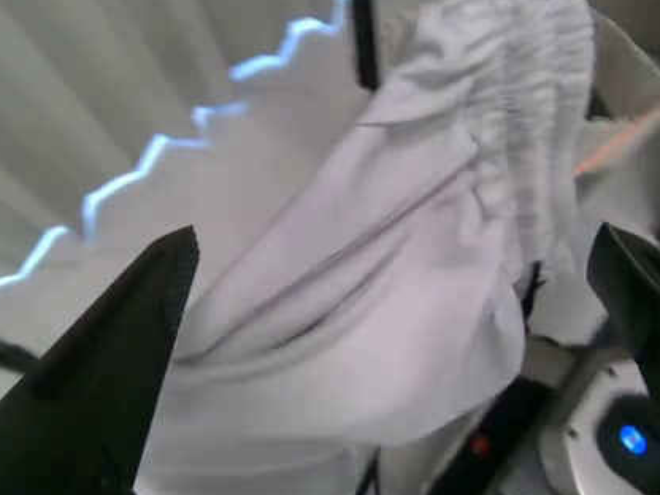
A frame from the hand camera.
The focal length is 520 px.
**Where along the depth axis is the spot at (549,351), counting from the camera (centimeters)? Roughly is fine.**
roughly 87 cm

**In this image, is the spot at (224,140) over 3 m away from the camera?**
no

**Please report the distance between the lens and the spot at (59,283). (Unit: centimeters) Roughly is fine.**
roughly 138 cm

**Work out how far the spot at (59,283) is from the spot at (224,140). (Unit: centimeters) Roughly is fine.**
roughly 59 cm

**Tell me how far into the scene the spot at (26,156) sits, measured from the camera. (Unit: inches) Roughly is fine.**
roughly 49 in

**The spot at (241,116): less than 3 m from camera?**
yes

